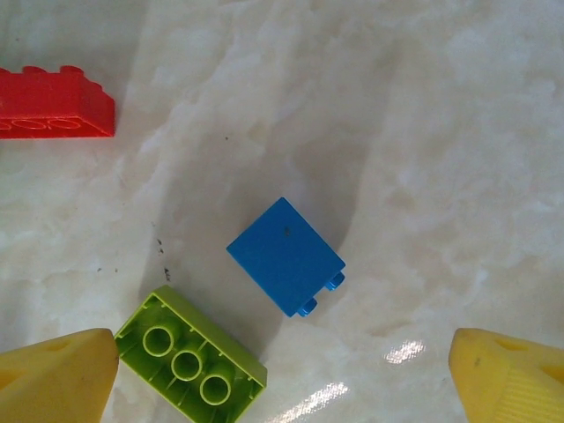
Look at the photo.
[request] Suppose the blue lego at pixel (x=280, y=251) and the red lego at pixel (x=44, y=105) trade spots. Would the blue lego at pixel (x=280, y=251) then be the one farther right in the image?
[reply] No
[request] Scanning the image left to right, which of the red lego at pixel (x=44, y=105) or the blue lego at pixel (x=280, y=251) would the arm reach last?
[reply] The blue lego
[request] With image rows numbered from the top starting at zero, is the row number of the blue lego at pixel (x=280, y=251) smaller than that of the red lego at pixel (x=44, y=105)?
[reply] No
